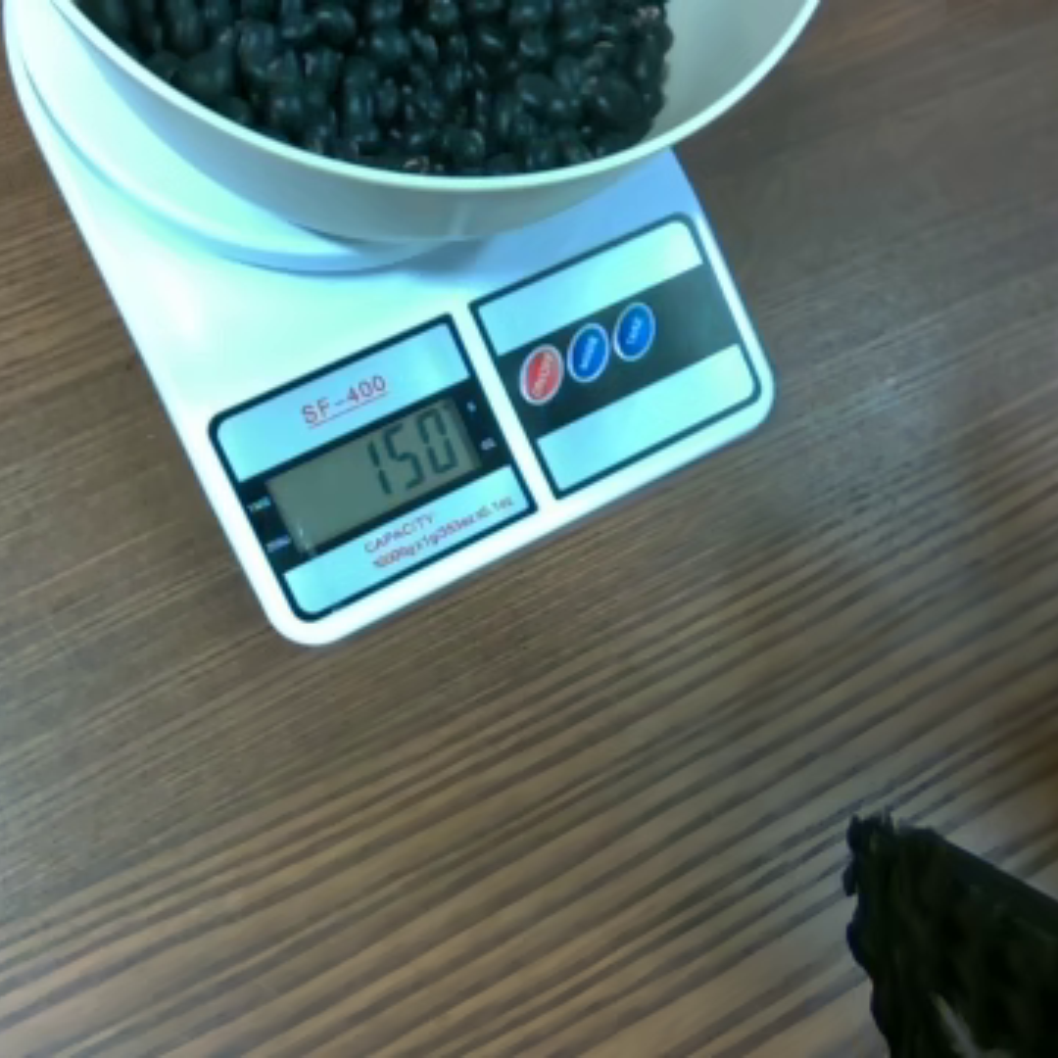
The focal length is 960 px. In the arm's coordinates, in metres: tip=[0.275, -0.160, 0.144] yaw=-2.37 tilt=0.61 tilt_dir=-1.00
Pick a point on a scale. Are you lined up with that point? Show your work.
Scale: at (424, 398)
Spot straight below the gripper: (342, 740)
Gap right in the picture ~ 0.017 m
Gap up in the picture ~ 0.087 m
Picture right, in the arm's axes = (cos(yaw), sin(yaw)) = (cos(-2.37), sin(-2.37)) = (-0.717, -0.697)
Picture up, in the arm's axes = (-sin(yaw), cos(yaw)) = (0.697, -0.717)
Move = gap right * picture right + gap up * picture up = 0.017 * (-0.717, -0.697) + 0.087 * (0.697, -0.717) = (0.048, -0.074) m
New position = tip + move = (0.275, -0.160) + (0.048, -0.074) = (0.323, -0.234) m
Length of the move = sqrt(0.048**2 + (-0.074)**2) = 0.088 m
Lined up (within 0.02 m)? 0.088 >= 0.02, so no
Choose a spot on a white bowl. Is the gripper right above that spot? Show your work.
White bowl: at (333, 195)
Spot straight below the gripper: (342, 740)
Gap right in the picture ~ -0.009 m
Gap up in the picture ~ 0.105 m
Picture right, in the arm's axes = (cos(yaw), sin(yaw)) = (cos(-2.37), sin(-2.37)) = (-0.717, -0.697)
Picture up, in the arm's axes = (-sin(yaw), cos(yaw)) = (0.697, -0.717)
Move = gap right * picture right + gap up * picture up = -0.009 * (-0.717, -0.697) + 0.105 * (0.697, -0.717) = (0.080, -0.069) m
New position = tip + move = (0.275, -0.160) + (0.080, -0.069) = (0.355, -0.229) m
Length of the move = sqrt(0.080**2 + (-0.069)**2) = 0.106 m
Lined up (within 0.02 m)? 0.106 >= 0.02, so no
